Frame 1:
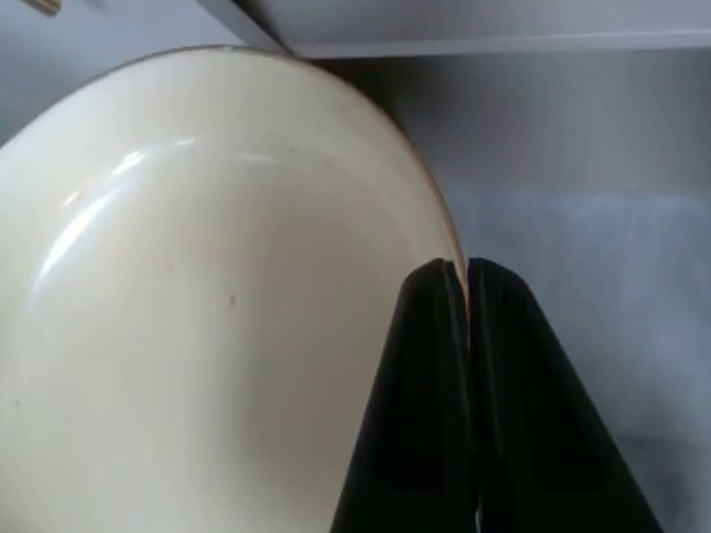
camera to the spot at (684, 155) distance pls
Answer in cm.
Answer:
60.3
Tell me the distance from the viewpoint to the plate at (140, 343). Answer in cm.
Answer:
19.7
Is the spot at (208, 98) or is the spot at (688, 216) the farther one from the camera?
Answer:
spot at (688, 216)
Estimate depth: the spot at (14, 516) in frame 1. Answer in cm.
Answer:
18.9
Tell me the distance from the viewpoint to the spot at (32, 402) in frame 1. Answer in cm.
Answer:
19.9
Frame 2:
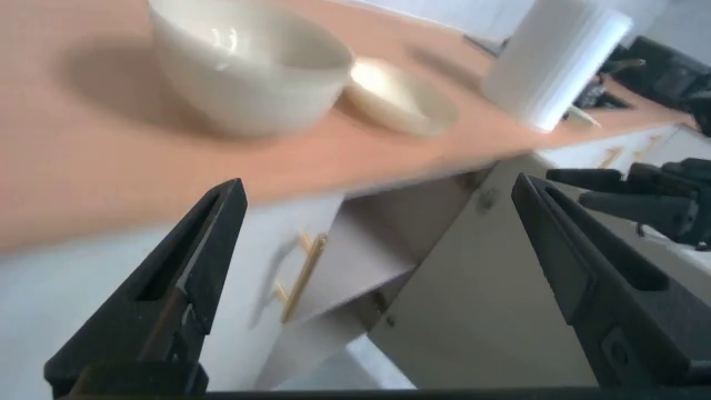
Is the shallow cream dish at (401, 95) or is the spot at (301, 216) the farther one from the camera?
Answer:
shallow cream dish at (401, 95)
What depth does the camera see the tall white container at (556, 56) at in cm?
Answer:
51.0
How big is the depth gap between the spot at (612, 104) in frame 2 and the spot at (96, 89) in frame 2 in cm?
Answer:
81.1
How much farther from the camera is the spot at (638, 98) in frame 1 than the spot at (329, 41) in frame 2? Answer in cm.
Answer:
33.2
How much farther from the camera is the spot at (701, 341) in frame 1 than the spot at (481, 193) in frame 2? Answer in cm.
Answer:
9.4
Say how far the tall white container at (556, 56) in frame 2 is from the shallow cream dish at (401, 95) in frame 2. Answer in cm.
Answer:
24.7
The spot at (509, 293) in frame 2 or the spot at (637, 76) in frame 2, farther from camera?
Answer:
spot at (637, 76) in frame 2
